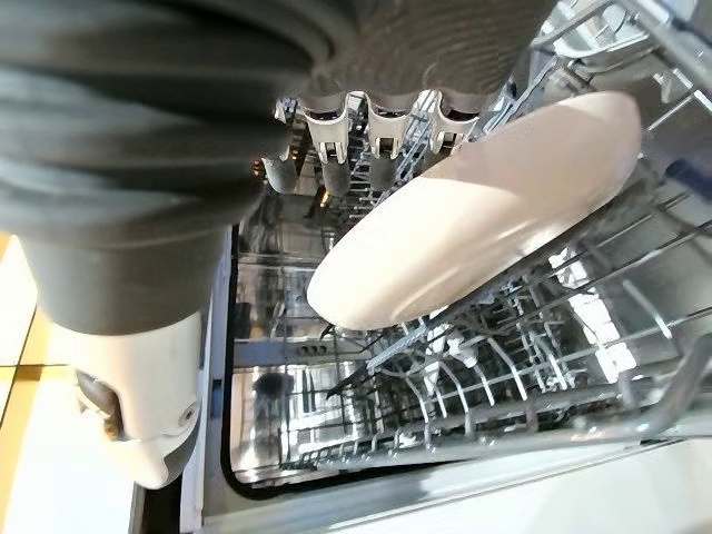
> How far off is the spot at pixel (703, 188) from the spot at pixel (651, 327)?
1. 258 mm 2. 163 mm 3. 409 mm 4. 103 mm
2. 163 mm
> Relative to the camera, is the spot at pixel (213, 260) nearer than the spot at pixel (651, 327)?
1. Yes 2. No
1. Yes
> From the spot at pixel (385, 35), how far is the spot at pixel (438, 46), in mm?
13 mm.
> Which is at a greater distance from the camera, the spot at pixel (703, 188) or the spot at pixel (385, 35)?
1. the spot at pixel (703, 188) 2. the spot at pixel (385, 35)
1. the spot at pixel (703, 188)
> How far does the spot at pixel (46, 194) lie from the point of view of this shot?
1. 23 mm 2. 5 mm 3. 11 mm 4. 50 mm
4. 50 mm
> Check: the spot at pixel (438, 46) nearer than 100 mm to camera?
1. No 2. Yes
2. Yes
